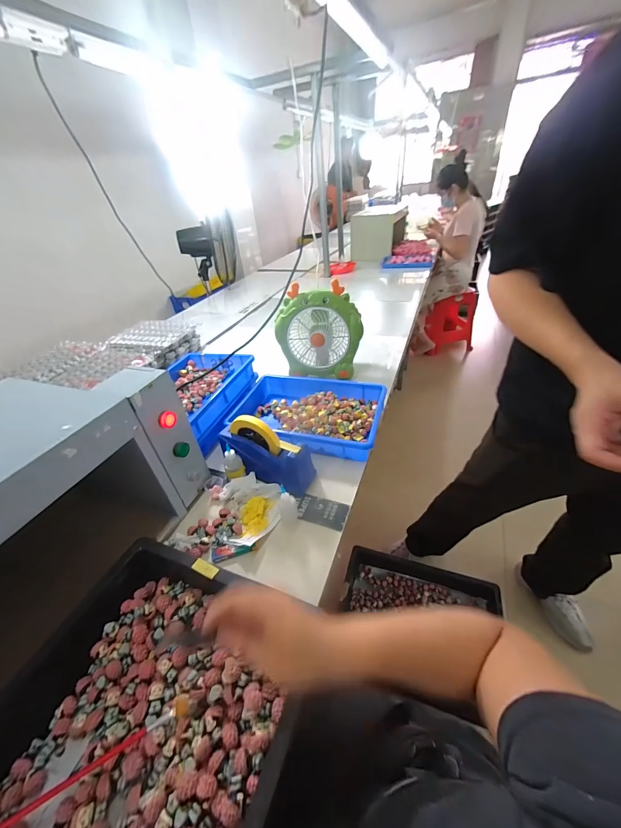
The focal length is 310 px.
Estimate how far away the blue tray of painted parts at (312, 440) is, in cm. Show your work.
Endpoints: (238, 403), (378, 427)
True size ≈ 37.5 cm
Size in pixels = √((378 − 238)² + (427 − 403)²) = 142 px
Depth = focal length × true size ÷ size in pixels = 310 × 37.5 ÷ 142 = 81.9 cm
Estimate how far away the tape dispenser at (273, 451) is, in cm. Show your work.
Endpoints: (223, 431), (310, 484)
True size ≈ 21.3 cm
Size in pixels = √((310 − 223)² + (484 − 431)²) = 102 px
Depth = focal length × true size ÷ size in pixels = 310 × 21.3 ÷ 102 = 64.7 cm
